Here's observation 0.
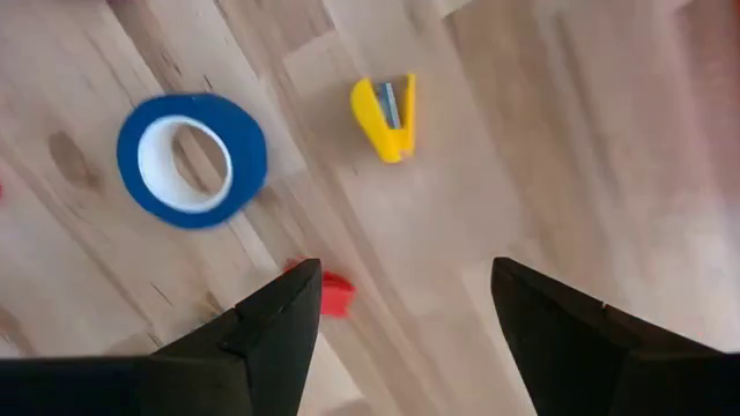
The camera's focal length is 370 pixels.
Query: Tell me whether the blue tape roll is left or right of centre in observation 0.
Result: left
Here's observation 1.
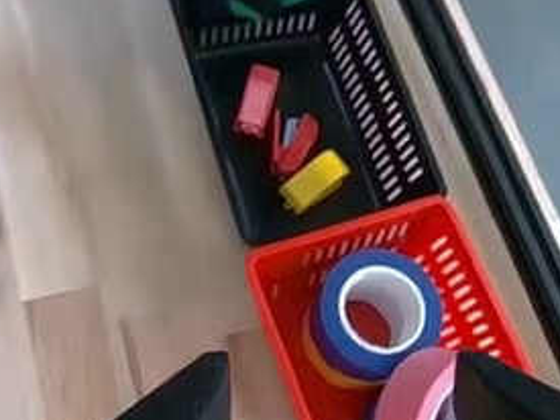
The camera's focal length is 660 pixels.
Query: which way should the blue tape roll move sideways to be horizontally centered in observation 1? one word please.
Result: left
